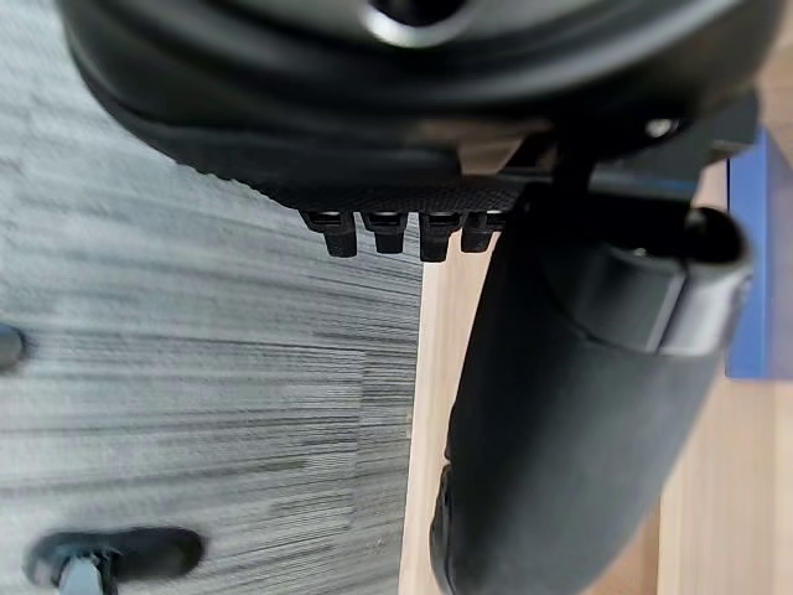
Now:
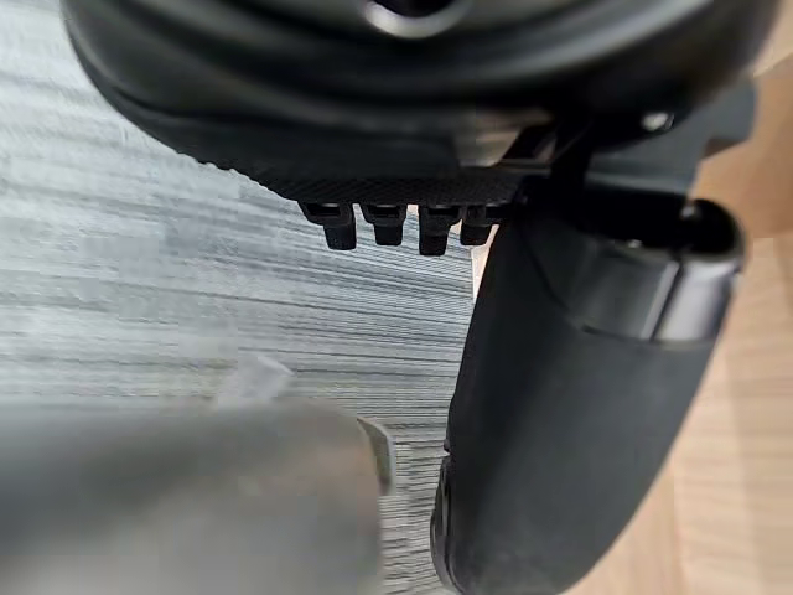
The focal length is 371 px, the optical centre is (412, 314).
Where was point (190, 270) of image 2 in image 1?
[194, 188]
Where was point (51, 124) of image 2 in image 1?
hidden
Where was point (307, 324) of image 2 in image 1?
[289, 246]
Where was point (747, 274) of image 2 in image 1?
hidden
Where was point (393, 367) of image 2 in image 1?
[354, 289]
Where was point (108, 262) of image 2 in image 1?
[127, 172]
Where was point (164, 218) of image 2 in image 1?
hidden
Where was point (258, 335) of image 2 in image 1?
[249, 249]
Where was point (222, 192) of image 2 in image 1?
hidden
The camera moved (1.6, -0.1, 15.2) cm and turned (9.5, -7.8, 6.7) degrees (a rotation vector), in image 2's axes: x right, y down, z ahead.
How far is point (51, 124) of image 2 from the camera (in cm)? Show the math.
Same point in image 1: hidden, so can't triangulate
Estimated depth ≈ 41.7 cm
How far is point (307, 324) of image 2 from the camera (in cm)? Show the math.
Same point in image 1: (289, 246)
Lens distortion: small
Corrected for the turn = (289, 246) rotated by (-9.5, 7.8, -6.7) degrees = (341, 321)
Parallax in x = 341 - 307 = 34 px
Pixels from centre = 341 - 412 = -71 px
Depth = (focal length × move right - pixels from centre × move ahead) / parallax = (371 × 1.6 - (-71) × 15.2) / 34 = (593.6 - (-1079.2)) / 34 = 1672.8 / 34 = 49.2 cm
